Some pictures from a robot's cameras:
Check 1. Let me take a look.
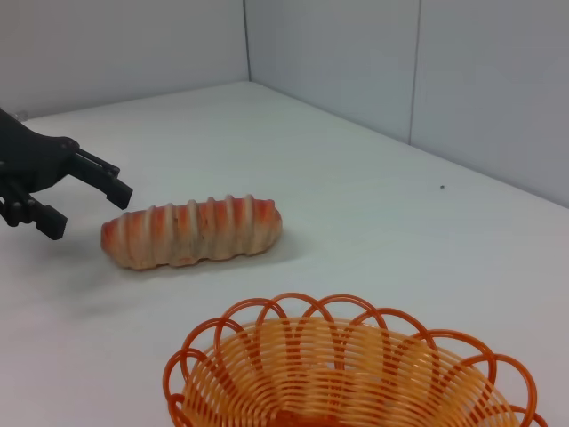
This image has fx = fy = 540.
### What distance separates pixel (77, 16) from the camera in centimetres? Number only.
79.8

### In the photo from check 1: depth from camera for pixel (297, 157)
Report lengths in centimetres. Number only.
63.6

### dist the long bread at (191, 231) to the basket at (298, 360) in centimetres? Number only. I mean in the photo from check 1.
15.6

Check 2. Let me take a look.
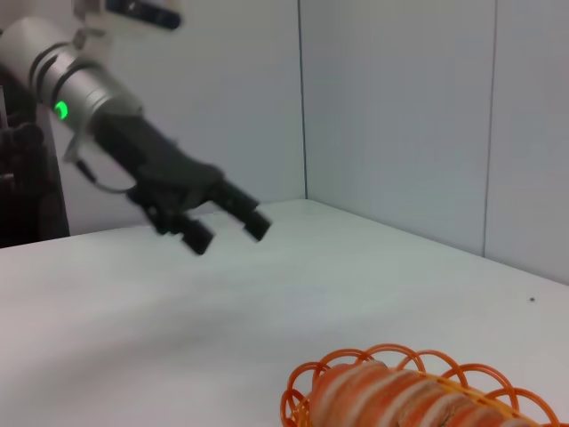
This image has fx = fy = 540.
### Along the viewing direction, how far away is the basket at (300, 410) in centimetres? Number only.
29.4

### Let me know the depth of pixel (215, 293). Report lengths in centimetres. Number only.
55.9

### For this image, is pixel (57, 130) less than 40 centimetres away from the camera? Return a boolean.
false

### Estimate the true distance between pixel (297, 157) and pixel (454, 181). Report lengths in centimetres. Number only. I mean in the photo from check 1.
18.2

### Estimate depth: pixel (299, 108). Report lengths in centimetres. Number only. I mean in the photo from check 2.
95.5

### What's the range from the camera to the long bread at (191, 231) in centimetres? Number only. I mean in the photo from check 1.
41.9

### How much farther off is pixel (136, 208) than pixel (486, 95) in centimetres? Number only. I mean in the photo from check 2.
26.2

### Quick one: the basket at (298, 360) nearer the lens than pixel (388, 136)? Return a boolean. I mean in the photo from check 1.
true

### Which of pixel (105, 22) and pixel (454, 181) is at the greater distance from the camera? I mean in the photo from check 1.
pixel (105, 22)

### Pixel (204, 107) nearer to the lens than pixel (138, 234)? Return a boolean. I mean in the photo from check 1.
false

